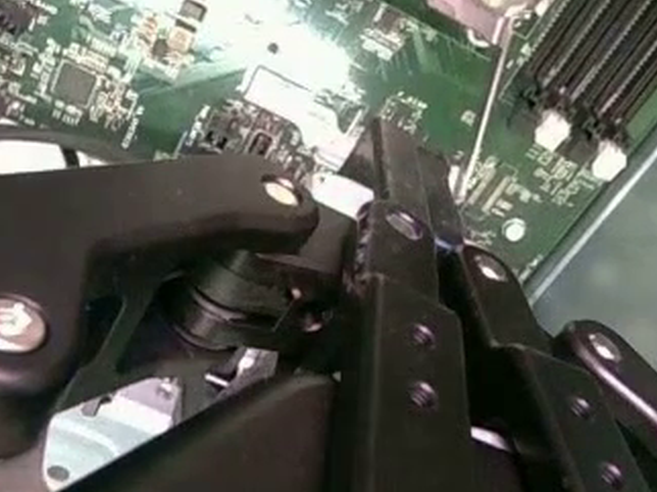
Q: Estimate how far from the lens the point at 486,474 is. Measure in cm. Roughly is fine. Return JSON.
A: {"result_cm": 9}
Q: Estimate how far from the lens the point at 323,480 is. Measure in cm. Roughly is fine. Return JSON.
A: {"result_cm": 8}
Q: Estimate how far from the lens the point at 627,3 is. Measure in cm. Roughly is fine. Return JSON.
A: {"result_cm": 22}
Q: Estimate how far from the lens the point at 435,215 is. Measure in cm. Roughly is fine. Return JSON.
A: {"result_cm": 14}
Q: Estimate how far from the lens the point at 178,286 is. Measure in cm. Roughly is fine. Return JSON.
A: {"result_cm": 11}
